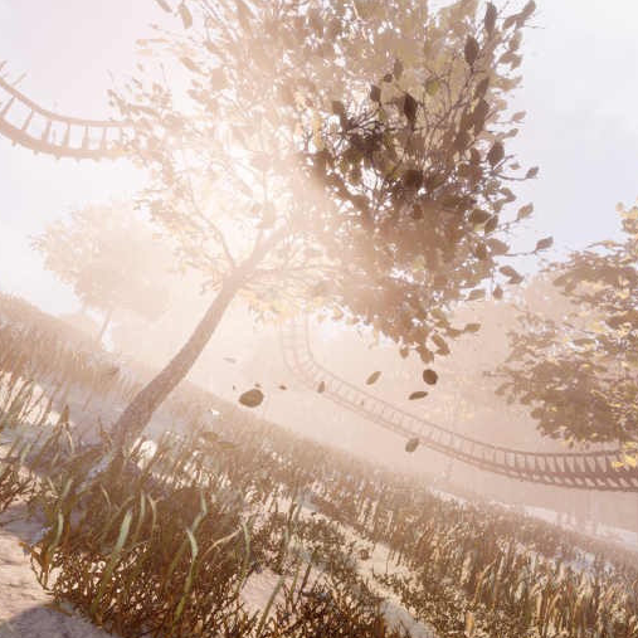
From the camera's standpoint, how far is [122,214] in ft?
174

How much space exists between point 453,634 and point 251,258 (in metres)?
9.09

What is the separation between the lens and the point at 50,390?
541 inches

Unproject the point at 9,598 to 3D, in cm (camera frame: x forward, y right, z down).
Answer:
(411, -314, 282)

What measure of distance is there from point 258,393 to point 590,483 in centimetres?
9790

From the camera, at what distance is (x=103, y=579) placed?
4.27m

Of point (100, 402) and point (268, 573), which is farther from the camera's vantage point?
point (100, 402)

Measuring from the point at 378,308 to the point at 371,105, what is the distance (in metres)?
6.09

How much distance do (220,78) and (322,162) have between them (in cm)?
307

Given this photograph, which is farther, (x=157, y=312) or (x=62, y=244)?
(x=62, y=244)

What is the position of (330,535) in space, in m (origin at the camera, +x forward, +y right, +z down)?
(11.17, 0.31, 5.89)

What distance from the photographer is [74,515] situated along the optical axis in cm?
643

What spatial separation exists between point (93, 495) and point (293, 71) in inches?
444

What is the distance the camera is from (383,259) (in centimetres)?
839

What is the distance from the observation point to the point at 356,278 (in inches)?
386

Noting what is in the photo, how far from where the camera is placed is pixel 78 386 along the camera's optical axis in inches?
635

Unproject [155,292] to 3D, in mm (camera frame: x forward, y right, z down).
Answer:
(38667, -15817, -2668)

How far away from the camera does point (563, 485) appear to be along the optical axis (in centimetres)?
2920

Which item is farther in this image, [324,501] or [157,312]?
[157,312]

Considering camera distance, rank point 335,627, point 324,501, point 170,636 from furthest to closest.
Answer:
point 324,501
point 335,627
point 170,636

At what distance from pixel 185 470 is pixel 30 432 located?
411 centimetres

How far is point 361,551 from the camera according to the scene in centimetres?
1041

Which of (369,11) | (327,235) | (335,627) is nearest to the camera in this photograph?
(335,627)
